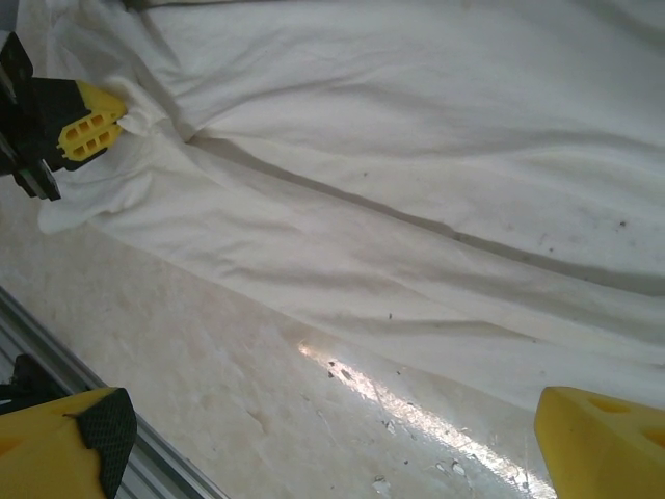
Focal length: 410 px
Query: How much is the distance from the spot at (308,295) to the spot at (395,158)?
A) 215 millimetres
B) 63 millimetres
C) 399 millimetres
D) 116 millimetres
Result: D
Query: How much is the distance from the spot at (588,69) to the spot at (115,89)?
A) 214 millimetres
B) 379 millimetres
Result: B
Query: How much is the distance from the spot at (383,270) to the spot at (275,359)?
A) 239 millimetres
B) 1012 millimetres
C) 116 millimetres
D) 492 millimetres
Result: C
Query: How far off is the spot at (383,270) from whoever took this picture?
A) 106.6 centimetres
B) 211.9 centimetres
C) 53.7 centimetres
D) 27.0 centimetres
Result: D
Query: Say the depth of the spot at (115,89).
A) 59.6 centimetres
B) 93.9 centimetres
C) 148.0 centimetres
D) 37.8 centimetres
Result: D
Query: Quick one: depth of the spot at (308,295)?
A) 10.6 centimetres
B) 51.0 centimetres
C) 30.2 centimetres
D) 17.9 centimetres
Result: C
